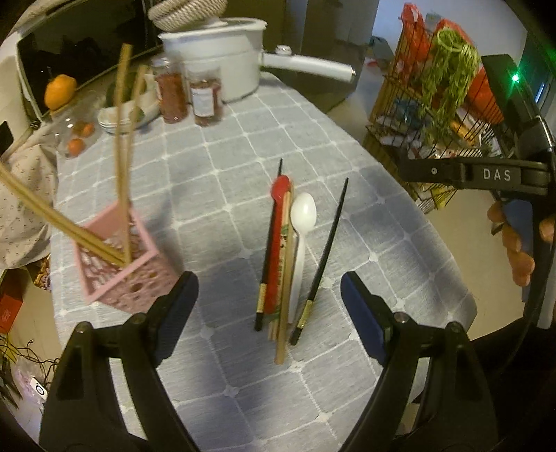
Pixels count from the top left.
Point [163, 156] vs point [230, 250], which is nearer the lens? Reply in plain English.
Looking at point [163, 156] and point [230, 250], what sits nearer the lens is point [230, 250].
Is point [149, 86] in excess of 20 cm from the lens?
yes
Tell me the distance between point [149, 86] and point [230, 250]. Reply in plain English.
The distance from point [149, 86] to point [230, 250] is 40.3 cm.
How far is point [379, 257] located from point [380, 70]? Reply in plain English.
The real-world distance between point [379, 257] and point [380, 70] is approximately 257.5 cm.
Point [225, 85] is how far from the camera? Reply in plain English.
Along the camera's viewing axis, point [225, 85] is 36.5 cm out.
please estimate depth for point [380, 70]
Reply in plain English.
The depth at point [380, 70] is 175.6 cm.
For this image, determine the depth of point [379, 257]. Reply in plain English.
In camera coordinates, point [379, 257] has a depth of 24.5 cm.
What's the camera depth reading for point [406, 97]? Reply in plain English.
By my estimate, point [406, 97] is 39.7 cm from the camera.
